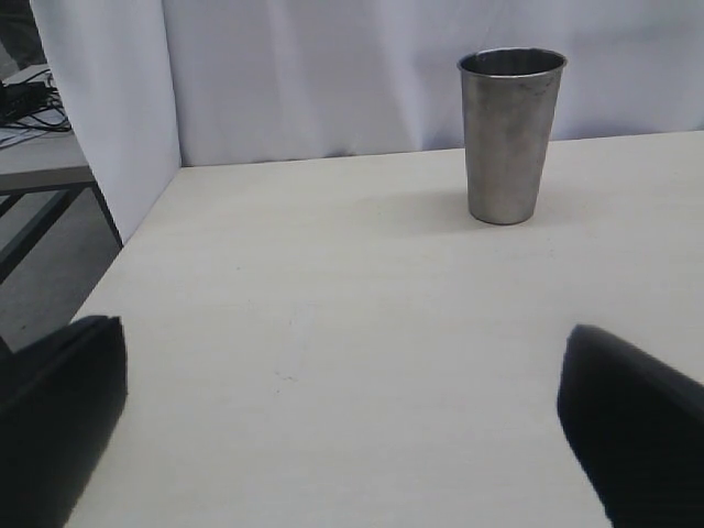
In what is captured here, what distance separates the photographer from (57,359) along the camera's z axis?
9.4 centimetres

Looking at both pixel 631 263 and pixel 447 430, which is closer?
pixel 447 430

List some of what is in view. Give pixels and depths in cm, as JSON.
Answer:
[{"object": "grey steel cup", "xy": [508, 132], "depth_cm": 45.9}]

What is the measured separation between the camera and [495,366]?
0.366m

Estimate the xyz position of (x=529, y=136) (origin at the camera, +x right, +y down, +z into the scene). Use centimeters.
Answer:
(15.3, -8.7, 46.3)

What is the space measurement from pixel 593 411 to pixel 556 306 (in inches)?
12.71

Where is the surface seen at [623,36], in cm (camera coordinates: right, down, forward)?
(30.7, -22.7, 61.4)

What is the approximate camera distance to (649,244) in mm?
464

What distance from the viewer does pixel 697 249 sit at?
45.2 centimetres

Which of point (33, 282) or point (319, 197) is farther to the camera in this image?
point (33, 282)

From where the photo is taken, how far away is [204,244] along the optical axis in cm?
54.1

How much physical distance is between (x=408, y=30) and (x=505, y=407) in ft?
1.452

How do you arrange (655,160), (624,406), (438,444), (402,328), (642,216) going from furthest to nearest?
(655,160) → (642,216) → (402,328) → (438,444) → (624,406)

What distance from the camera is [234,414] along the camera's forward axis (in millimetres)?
354

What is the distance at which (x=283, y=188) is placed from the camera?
0.631 meters

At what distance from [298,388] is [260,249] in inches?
7.39

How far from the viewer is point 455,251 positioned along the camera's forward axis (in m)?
0.487

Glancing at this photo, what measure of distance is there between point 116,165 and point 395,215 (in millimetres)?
284
